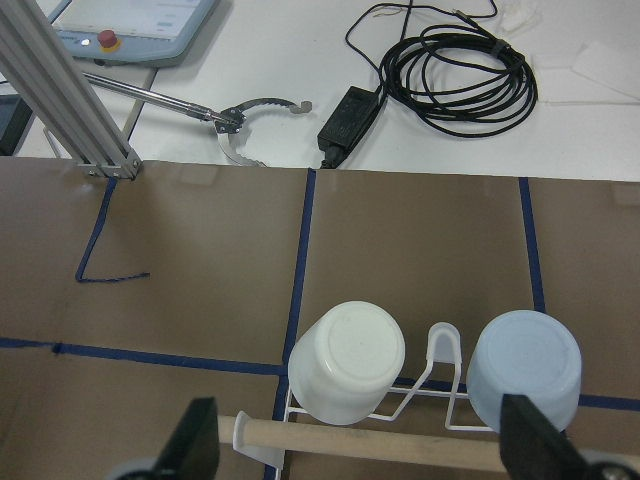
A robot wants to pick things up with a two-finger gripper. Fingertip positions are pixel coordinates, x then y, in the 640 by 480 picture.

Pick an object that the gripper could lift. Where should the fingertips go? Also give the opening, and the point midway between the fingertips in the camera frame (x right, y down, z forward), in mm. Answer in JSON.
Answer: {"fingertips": [[317, 314], [377, 423]], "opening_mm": 81, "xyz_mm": [15, 82, 304]}

